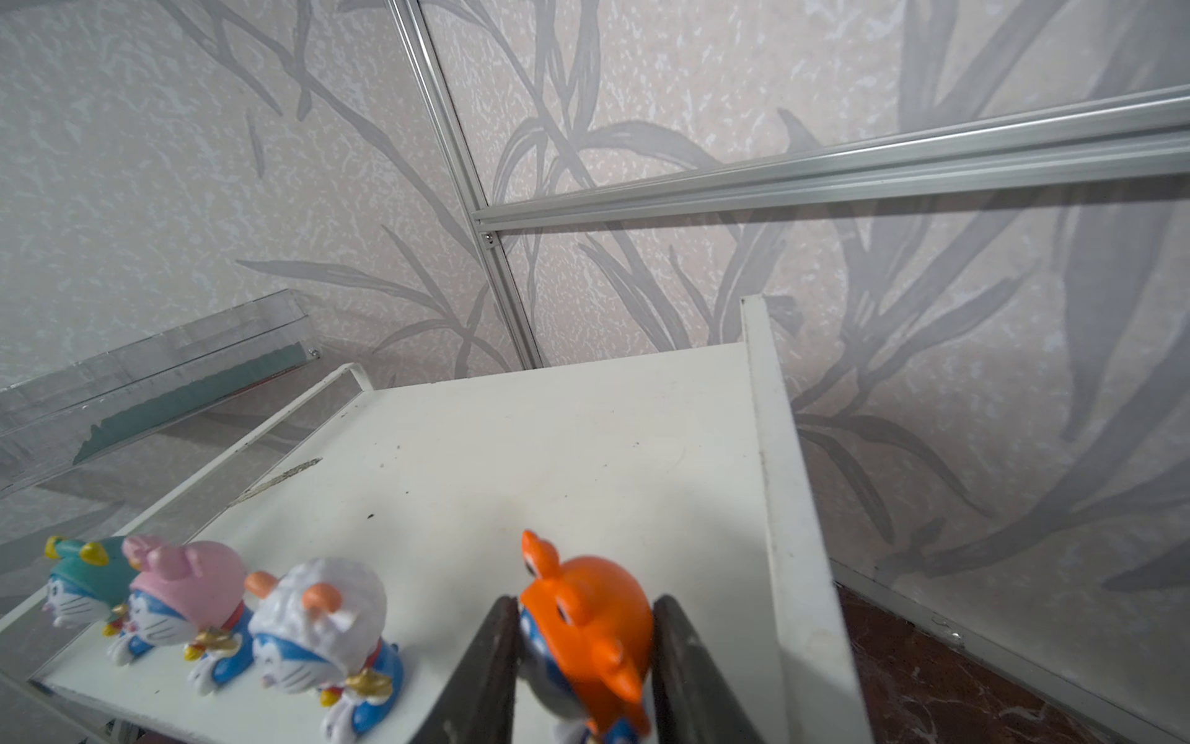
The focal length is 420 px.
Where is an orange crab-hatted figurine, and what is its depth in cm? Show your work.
Location: (584, 615)
Opposite edges: (522, 635), (651, 640)
Span in pixels = √((651 - 522)² + (640 - 635)²) = 129 px
True span ≈ 2.5 cm
Depth = focal length · true span / span in pixels = 420 · 2.5 / 129 = 8.1 cm
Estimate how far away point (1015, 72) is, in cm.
22.4
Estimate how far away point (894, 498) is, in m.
0.39
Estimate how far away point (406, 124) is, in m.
0.63
